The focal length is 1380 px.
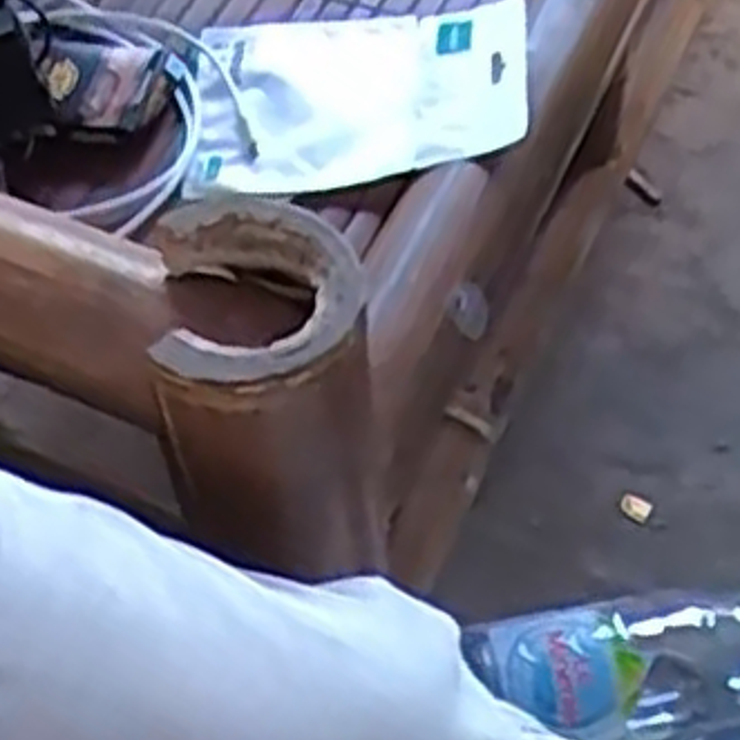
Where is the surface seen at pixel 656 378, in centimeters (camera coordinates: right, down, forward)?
(22.1, 0.6, 107.8)

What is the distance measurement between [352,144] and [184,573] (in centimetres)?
35.1

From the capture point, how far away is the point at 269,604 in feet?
1.429

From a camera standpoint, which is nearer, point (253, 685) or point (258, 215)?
point (253, 685)

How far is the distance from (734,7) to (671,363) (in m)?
0.403

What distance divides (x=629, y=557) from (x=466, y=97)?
15.34 inches

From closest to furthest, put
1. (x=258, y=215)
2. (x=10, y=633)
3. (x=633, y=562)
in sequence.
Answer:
(x=10, y=633) → (x=258, y=215) → (x=633, y=562)

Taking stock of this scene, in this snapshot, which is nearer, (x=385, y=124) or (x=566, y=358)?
(x=385, y=124)

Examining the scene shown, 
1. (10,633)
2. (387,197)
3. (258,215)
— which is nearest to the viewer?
(10,633)

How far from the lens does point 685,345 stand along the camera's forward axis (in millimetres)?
1085

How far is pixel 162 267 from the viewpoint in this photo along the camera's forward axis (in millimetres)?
519

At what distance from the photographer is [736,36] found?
49.76 inches

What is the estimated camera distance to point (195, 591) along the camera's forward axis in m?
0.427

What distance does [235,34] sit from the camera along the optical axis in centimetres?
81.4

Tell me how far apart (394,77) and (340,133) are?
64 millimetres

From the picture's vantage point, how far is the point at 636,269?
1.122 metres

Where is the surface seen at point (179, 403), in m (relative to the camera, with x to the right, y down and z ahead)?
(-0.064, 0.011, 0.469)

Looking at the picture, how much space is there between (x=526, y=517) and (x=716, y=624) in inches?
6.82

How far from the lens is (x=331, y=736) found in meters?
0.417

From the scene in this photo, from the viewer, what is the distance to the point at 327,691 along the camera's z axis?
0.420 meters

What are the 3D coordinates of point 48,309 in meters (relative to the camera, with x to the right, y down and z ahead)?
(-0.120, -0.023, 0.514)

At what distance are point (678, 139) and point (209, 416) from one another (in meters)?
0.835
